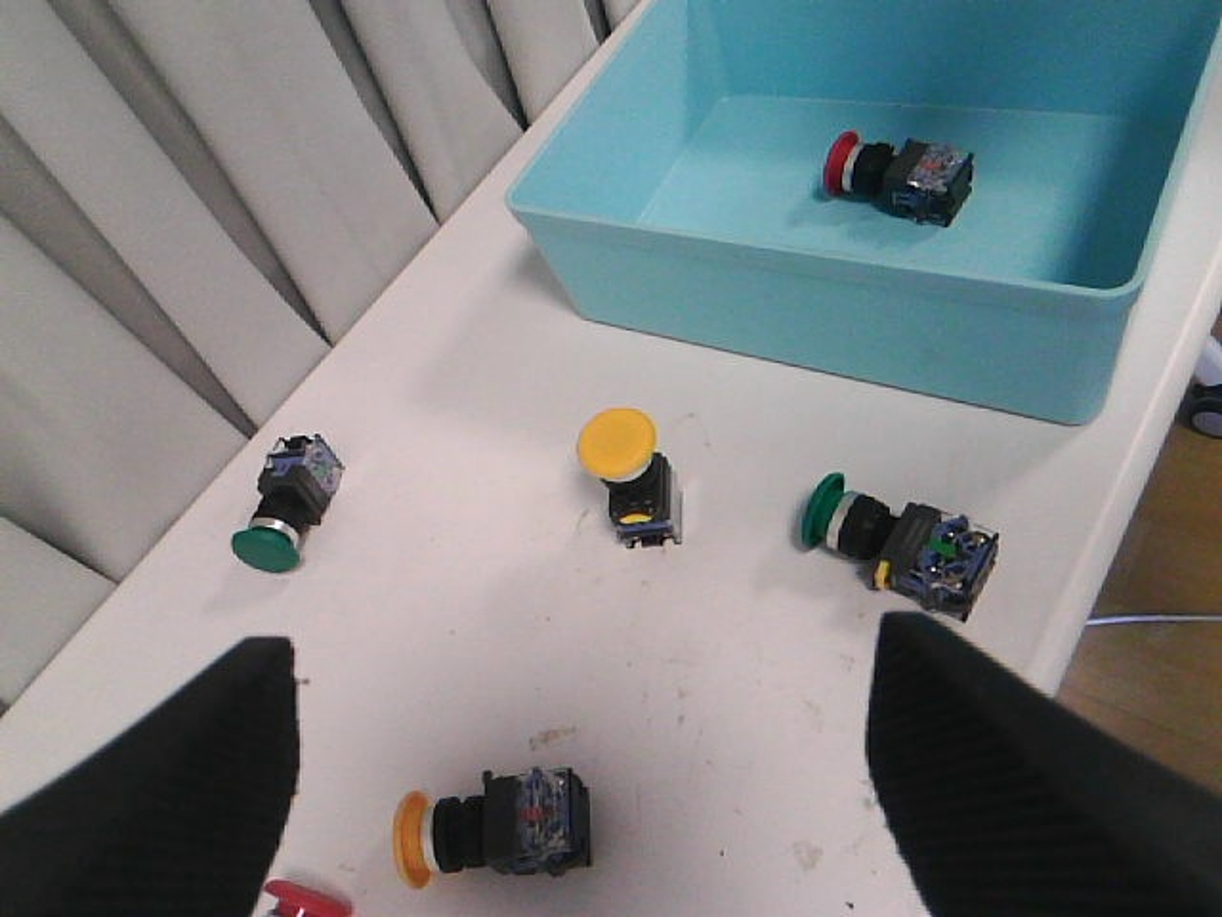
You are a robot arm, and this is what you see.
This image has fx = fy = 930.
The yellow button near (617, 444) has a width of 1.4 inches.
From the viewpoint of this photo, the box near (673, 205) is 24.1 inches away.
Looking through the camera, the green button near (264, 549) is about 19.9 inches away.
